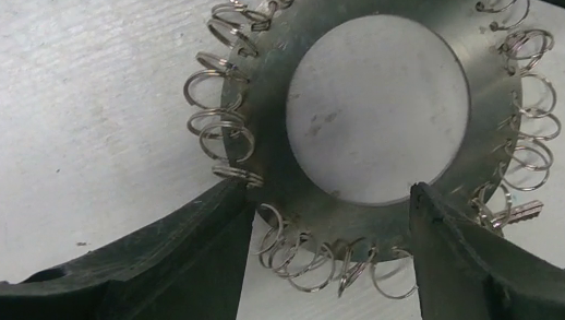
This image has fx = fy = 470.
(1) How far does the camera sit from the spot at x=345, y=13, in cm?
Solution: about 19.8cm
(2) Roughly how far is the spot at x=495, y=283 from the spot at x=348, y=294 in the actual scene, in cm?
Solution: about 16.5cm
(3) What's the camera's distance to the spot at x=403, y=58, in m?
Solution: about 0.205m
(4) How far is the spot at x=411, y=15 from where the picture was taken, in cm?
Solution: about 20.1cm
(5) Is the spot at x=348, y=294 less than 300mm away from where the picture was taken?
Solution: yes
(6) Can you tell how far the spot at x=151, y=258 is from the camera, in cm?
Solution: about 8.8cm
